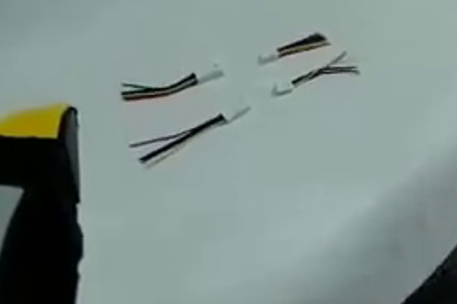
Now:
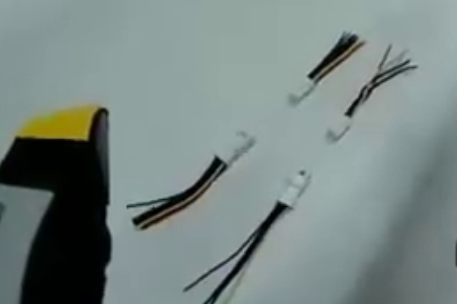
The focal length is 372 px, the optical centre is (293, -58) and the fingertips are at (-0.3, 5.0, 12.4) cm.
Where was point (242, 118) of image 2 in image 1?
[219, 55]
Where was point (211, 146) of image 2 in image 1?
[192, 65]
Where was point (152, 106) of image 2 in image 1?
[150, 38]
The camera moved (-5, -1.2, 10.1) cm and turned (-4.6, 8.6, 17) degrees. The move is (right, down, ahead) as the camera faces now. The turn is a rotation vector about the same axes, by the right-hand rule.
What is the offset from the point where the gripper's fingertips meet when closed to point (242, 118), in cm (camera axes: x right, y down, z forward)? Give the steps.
In image 1: (219, 55)
Lens distortion: too large to triangulate
Estimated depth ≈ 22.1 cm
Right of the camera ≈ -3.3 cm
Down from the camera ≈ 11.5 cm
From the fingertips = (right, down, depth) − fingertips = (-3.3, 11.5, 22.1) − (-0.3, 5.0, 12.4) = (-3.0, 6.5, 9.7) cm
If I closed now, would that point be between the fingertips? no
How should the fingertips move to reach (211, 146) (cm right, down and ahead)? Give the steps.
In image 1: (192, 65)
Lens distortion: too large to triangulate
Estimated depth ≈ 20.0 cm
Right of the camera ≈ -5.0 cm
Down from the camera ≈ 12.6 cm
From the fingertips = (right, down, depth) − fingertips = (-5.0, 12.6, 20.0) − (-0.3, 5.0, 12.4) = (-4.7, 7.6, 7.6) cm
If I closed now, would that point be between the fingertips? no
